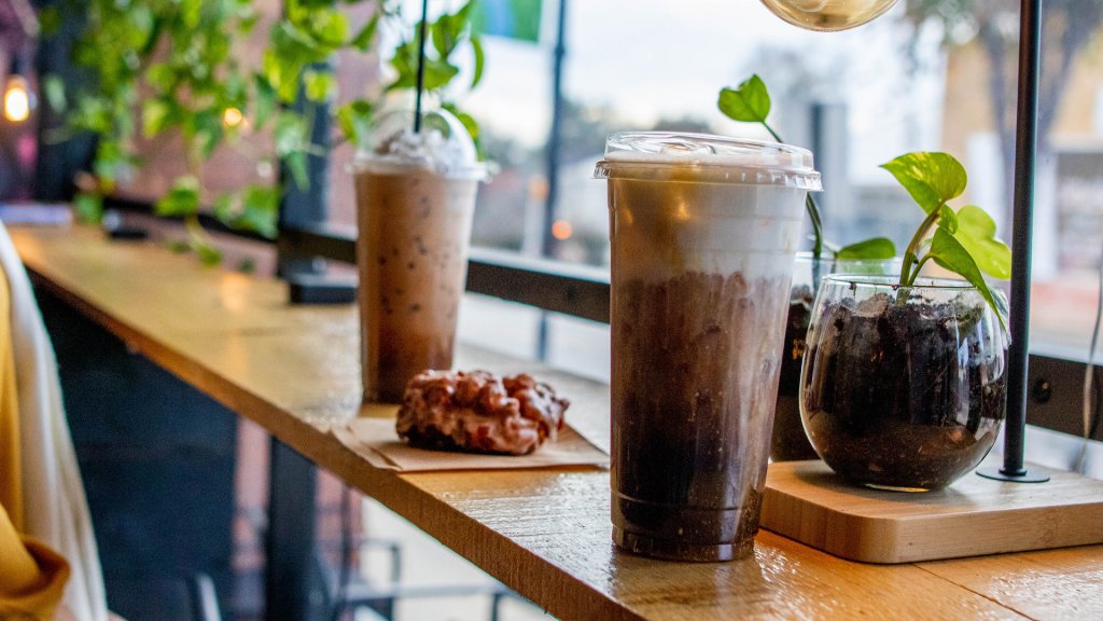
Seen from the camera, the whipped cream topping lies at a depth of 129 cm.
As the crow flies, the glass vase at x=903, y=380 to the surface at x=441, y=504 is 26 cm.
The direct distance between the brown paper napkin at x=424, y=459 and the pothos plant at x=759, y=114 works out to 30 cm.
